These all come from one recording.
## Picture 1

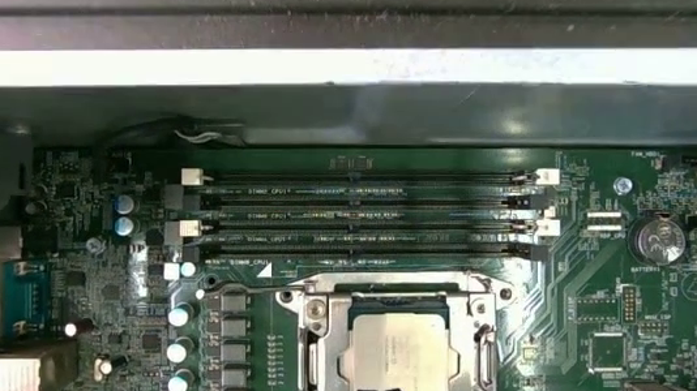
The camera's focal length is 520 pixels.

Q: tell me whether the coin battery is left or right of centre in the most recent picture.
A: Right
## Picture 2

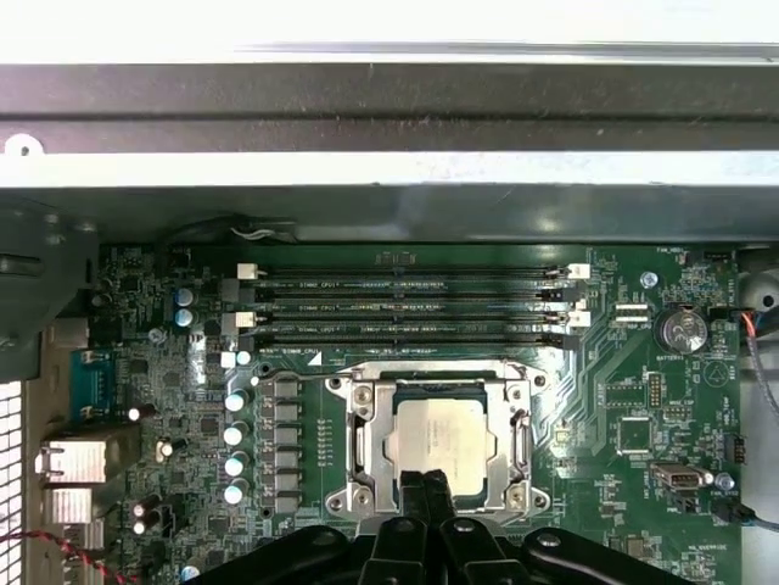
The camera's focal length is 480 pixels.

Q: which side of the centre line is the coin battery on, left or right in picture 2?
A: Right
